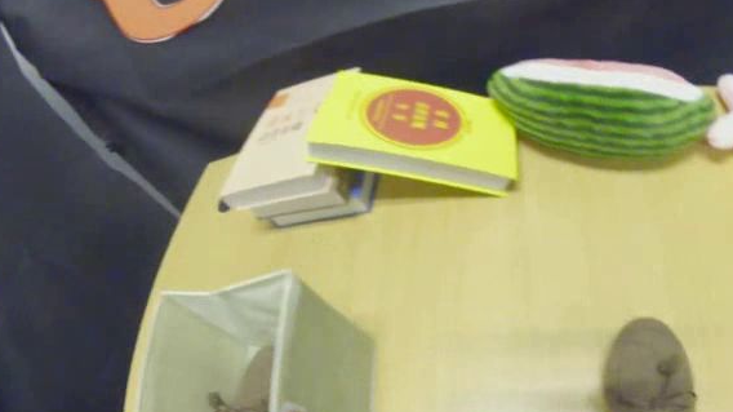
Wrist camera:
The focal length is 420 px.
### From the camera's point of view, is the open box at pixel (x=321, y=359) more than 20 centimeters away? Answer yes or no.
yes

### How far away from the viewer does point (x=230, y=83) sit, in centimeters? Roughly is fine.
82 centimeters

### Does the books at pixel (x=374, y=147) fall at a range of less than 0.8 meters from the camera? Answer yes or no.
yes

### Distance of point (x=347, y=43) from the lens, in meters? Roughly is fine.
0.72 meters

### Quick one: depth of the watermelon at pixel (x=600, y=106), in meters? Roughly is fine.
0.42 meters

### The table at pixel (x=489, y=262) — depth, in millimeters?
472 millimeters

